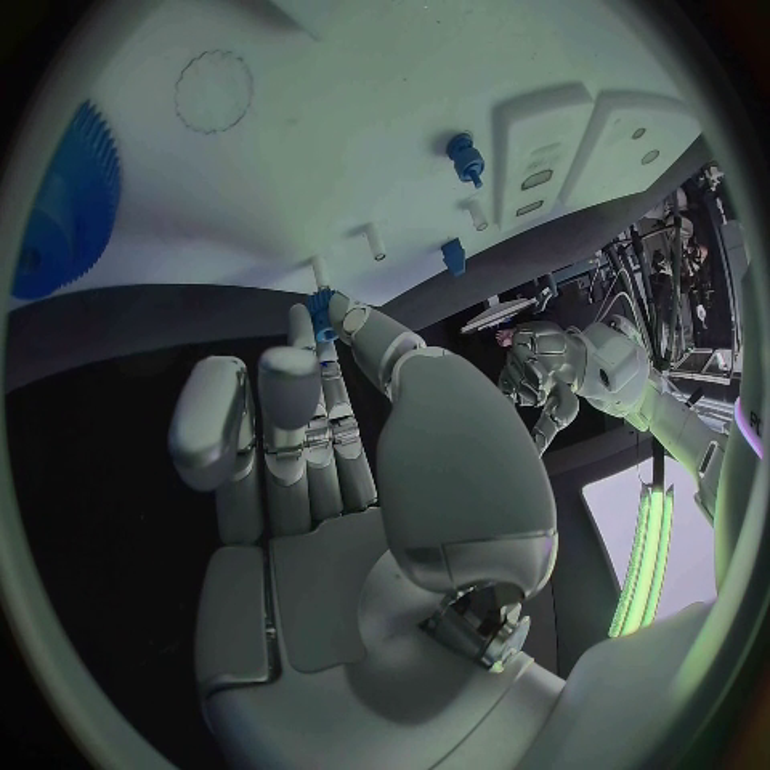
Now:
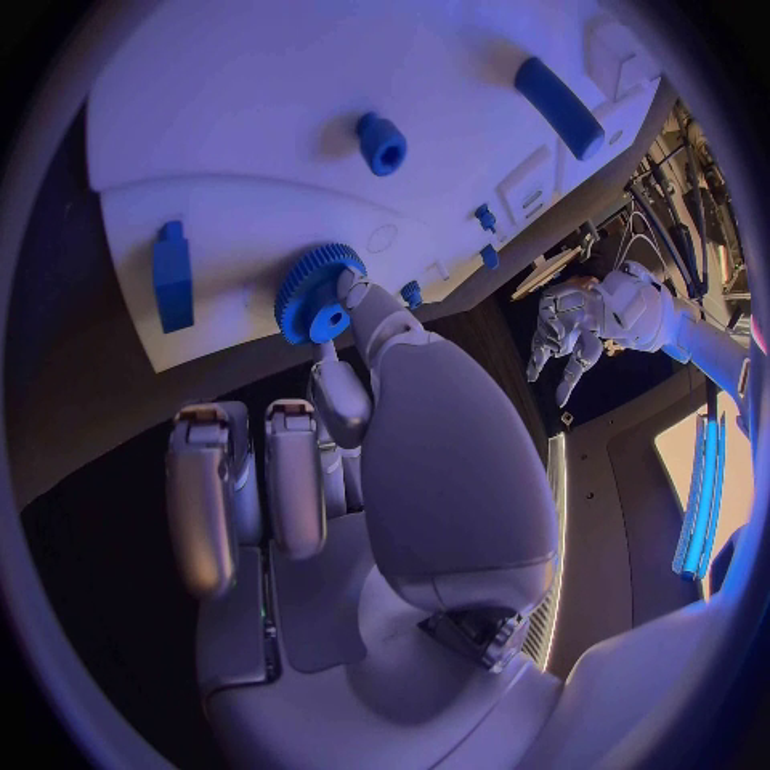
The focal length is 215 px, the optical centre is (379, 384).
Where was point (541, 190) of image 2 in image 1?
[552, 170]
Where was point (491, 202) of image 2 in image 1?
[480, 144]
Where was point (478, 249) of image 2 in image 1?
[442, 239]
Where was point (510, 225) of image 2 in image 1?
[493, 219]
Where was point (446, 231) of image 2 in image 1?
[391, 158]
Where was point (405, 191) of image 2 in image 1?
out of view
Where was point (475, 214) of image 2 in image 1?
[450, 148]
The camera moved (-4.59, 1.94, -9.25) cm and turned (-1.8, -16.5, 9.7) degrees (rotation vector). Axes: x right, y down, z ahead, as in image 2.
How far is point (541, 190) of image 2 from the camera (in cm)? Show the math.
In image 1: (552, 170)
Lens distortion: too large to triangulate
Depth ≈ 14.3 cm
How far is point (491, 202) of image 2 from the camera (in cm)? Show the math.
In image 1: (480, 144)
Lens distortion: too large to triangulate
Depth ≈ 15.1 cm
